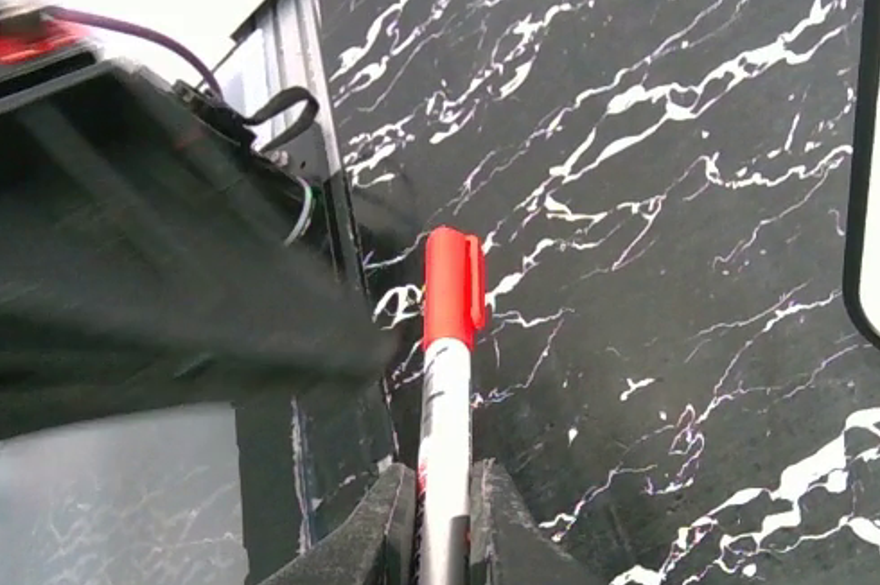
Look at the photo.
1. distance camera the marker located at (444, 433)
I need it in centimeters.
14.9
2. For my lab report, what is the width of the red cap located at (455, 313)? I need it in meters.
0.013
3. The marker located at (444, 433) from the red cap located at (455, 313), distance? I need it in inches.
1.4
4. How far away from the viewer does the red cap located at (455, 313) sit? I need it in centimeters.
17.5
